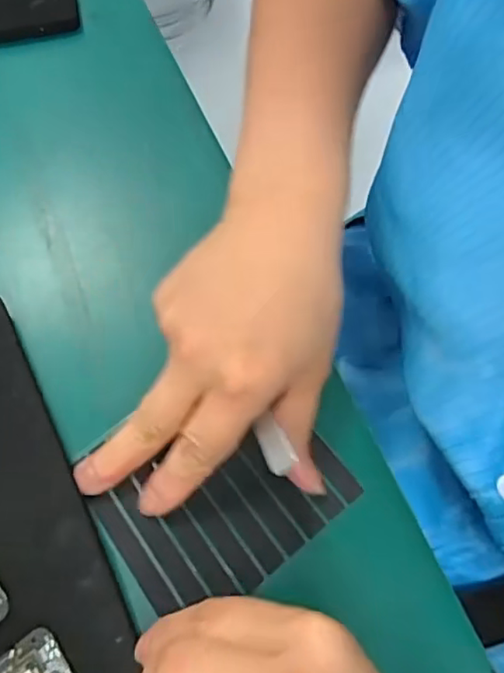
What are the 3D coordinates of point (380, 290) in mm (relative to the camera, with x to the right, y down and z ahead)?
(73, -31, 356)

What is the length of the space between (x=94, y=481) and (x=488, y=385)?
168 millimetres

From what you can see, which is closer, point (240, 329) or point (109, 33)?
point (240, 329)

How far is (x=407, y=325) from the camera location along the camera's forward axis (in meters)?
0.26

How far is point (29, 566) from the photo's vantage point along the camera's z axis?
24.1 cm

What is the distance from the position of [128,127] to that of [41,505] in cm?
29.2

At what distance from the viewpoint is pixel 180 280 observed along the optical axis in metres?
0.25

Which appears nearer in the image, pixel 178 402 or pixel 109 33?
pixel 178 402

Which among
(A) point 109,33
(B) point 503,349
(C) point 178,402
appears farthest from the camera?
(A) point 109,33

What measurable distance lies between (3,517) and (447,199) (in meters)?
0.23

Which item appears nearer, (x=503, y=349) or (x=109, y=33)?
(x=503, y=349)

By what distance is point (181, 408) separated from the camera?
248 millimetres

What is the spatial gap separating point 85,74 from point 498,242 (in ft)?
1.01

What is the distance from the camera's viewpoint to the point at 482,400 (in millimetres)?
224

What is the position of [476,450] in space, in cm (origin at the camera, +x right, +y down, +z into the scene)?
(7.6, 3.7, 22.4)

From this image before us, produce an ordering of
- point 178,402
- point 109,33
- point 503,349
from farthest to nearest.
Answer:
point 109,33 → point 178,402 → point 503,349

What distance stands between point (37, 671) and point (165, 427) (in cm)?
10.4

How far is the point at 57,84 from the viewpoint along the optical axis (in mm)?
378

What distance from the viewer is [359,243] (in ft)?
1.19

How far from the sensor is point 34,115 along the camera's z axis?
386 millimetres

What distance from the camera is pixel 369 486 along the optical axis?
0.29 meters

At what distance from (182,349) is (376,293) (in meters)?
0.16

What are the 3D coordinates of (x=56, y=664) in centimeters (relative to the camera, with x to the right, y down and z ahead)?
(-8.0, 12.7, 23.3)
